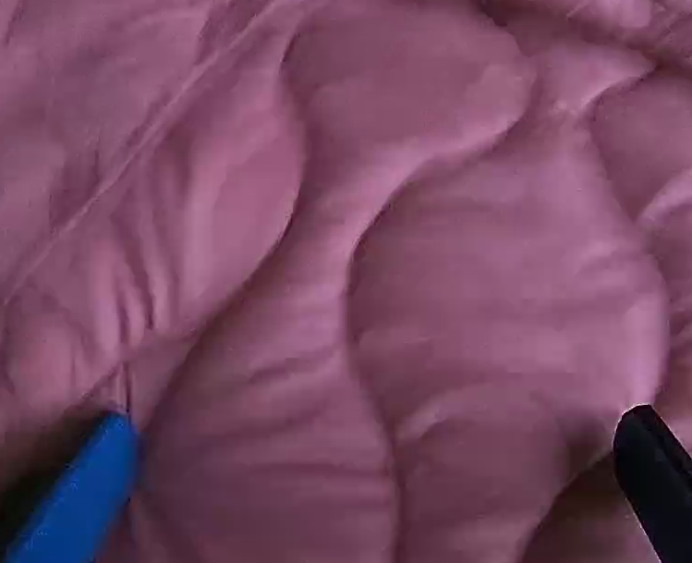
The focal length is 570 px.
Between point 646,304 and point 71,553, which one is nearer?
point 71,553

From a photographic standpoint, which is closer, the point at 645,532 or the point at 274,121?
the point at 645,532

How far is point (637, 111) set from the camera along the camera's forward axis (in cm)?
16.8

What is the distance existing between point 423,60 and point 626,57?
8.5 centimetres

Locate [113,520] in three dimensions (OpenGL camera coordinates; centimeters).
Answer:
(-4.7, -4.7, -10.1)

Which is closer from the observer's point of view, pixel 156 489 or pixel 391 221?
pixel 156 489

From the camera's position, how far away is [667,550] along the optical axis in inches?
3.14

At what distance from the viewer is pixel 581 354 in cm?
11.7

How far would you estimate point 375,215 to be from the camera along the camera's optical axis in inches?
5.29

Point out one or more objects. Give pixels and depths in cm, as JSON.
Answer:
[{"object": "comforter", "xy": [375, 203], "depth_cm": 13.6}]

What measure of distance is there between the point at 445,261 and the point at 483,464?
4.6 centimetres

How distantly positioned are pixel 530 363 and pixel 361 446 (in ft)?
0.129

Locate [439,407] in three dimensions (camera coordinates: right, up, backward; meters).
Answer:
(0.018, -0.025, -0.111)

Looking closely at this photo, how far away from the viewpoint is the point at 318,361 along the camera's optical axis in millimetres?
116

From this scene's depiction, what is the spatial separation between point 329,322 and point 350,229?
0.024 meters

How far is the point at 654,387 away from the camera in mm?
114

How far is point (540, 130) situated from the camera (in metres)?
0.156

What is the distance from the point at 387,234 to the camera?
0.431 ft
